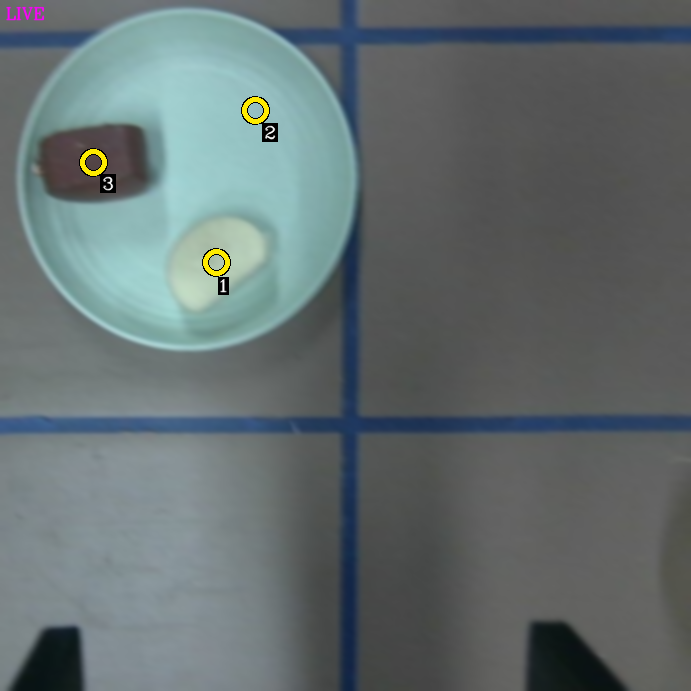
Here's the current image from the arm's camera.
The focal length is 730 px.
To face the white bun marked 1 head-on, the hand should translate 2.8cm left and 9.8cm up.
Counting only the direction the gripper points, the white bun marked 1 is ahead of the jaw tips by 27.1cm.
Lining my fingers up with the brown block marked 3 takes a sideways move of 9.1cm left.
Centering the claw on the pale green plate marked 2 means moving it 0.6cm left and 18.4cm up.
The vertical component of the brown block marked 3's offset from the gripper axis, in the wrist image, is 14.7cm up.
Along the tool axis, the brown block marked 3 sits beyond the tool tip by 23.5cm.
